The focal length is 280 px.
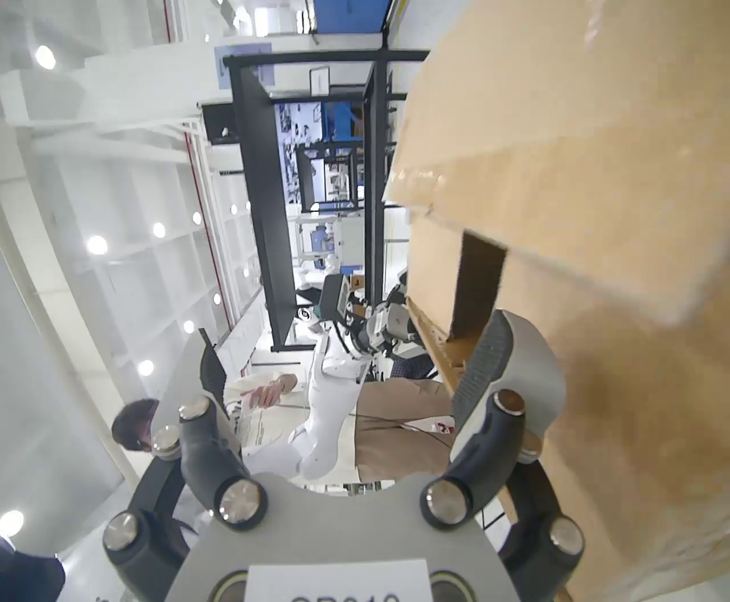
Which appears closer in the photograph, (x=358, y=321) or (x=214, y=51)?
(x=358, y=321)

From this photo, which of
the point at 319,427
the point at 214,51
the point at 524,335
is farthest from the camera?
the point at 214,51

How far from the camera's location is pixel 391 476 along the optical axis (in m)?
0.861

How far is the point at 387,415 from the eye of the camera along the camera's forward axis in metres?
0.906

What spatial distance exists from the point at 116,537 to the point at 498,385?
100 millimetres

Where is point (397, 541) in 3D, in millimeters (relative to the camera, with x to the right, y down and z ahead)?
(6, 48, 54)

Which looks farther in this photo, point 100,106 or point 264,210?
point 100,106

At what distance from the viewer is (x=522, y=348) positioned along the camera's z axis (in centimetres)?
8.1

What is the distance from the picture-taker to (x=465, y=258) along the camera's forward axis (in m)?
0.226

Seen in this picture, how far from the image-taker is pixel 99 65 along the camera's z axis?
2.762m

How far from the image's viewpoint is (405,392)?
947 mm

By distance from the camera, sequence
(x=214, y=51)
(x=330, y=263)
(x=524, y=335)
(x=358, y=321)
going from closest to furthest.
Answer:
(x=524, y=335), (x=358, y=321), (x=330, y=263), (x=214, y=51)

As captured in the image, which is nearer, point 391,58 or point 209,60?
point 391,58

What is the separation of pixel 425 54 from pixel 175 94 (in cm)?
380.0

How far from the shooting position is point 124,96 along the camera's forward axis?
9.611ft

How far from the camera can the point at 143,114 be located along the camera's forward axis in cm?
303.1

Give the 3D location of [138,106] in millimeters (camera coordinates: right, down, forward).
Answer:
(-2692, -2307, 2991)

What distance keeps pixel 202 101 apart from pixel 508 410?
424.2 cm

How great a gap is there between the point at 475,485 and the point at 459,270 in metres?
0.187

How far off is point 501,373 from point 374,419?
35.39 inches

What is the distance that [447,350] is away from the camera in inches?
9.58

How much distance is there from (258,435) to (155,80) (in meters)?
4.148

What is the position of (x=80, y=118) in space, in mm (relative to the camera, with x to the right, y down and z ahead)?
(-3385, -2180, 2892)
